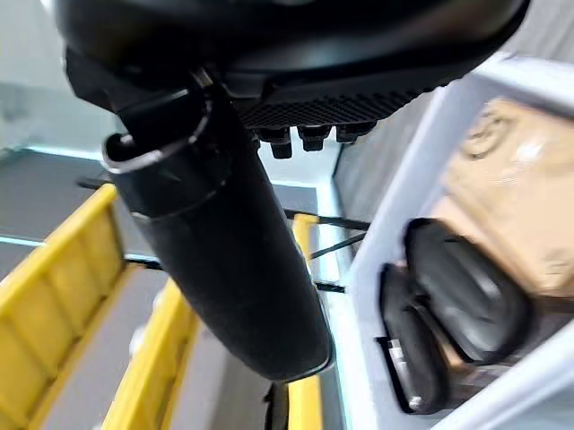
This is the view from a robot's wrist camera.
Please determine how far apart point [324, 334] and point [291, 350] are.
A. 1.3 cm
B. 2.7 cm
A
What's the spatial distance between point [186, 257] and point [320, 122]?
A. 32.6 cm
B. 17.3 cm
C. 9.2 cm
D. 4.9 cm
D
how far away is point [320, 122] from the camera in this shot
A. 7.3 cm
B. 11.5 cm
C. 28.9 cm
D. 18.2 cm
A
